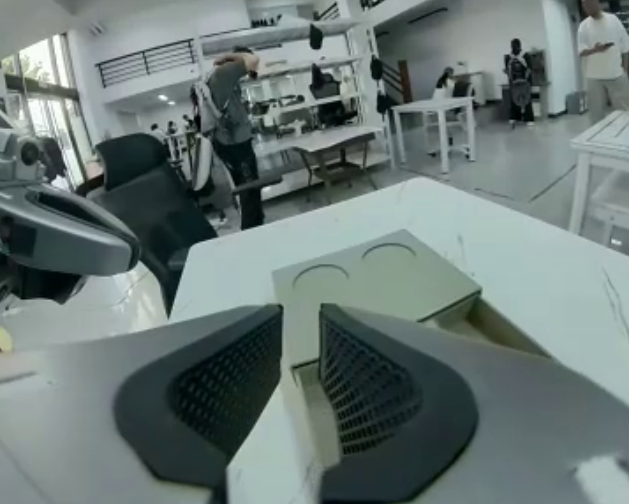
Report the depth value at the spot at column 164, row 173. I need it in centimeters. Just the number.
103.0
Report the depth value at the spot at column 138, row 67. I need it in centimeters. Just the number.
511.1
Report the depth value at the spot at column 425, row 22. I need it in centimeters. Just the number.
420.2
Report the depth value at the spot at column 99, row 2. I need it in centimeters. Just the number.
156.0
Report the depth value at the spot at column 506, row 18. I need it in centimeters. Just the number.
314.2
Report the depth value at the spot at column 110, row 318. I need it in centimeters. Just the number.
176.2
